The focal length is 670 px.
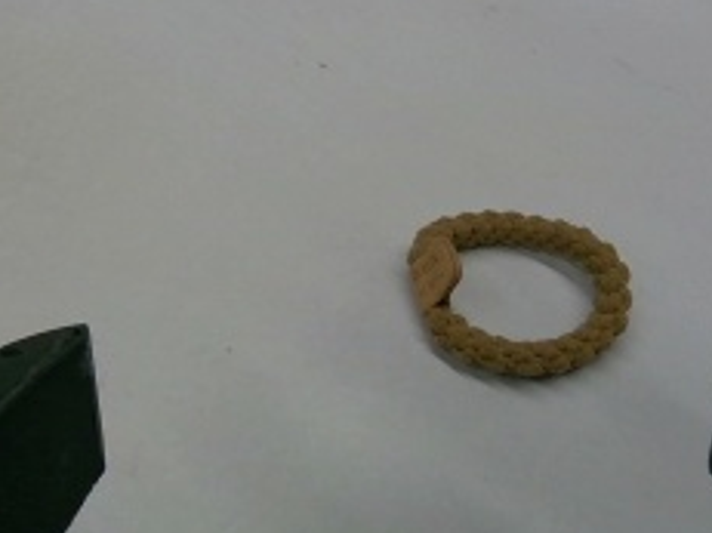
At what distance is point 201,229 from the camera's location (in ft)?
0.609

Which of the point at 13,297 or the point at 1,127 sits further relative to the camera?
the point at 1,127

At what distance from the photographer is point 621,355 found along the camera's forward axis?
167mm

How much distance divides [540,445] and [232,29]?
0.188m

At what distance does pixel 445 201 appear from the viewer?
19.9cm

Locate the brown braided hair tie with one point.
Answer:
(522,294)

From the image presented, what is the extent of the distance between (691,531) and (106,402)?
0.130m

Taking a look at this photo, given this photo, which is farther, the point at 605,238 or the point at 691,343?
the point at 605,238

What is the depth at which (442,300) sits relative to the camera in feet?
0.546

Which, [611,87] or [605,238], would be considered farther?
[611,87]

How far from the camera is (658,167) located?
217 mm

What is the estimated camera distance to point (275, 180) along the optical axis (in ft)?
0.658

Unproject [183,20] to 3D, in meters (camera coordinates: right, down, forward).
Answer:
(-0.065, -0.092, 0.256)

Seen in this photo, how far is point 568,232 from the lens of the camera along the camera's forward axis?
185mm

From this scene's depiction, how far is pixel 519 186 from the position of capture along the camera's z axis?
0.206 meters

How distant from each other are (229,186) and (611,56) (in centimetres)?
15.6

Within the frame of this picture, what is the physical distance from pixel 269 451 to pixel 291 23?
176 millimetres

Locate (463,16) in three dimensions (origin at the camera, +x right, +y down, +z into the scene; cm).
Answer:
(4.2, -9.8, 27.0)
